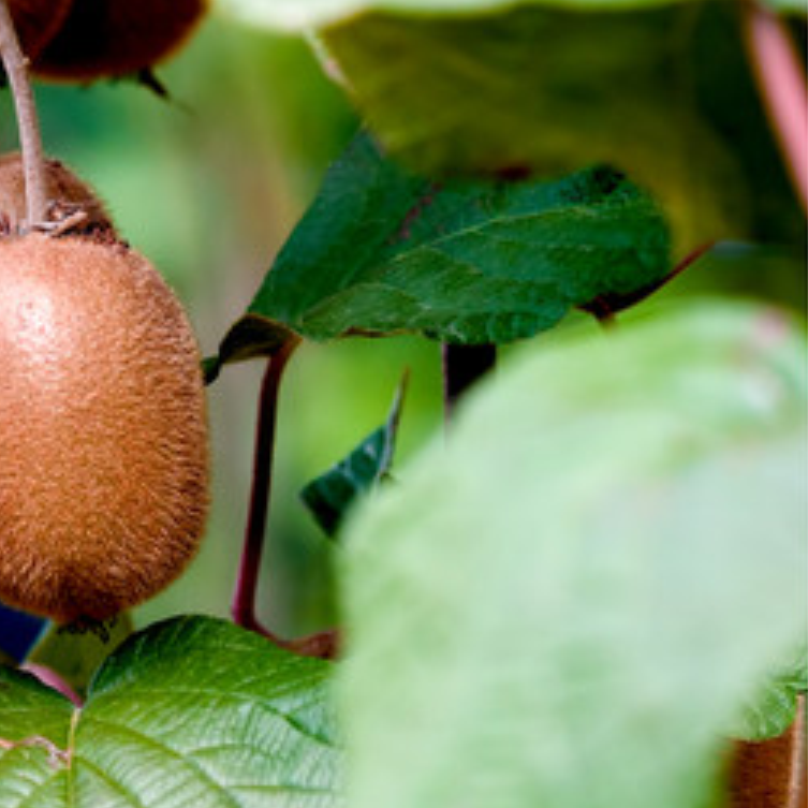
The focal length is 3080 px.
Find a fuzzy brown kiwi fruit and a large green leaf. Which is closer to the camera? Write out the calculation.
Fuzzy brown kiwi fruit: at (62, 423), depth ≈ 52.0 cm
Large green leaf: at (571, 632), depth ≈ 37.0 cm
Depths: 37.0 < 52.0
Closer: large green leaf
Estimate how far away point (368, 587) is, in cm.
38.2
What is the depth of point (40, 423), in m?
0.520
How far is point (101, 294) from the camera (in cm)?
52.7
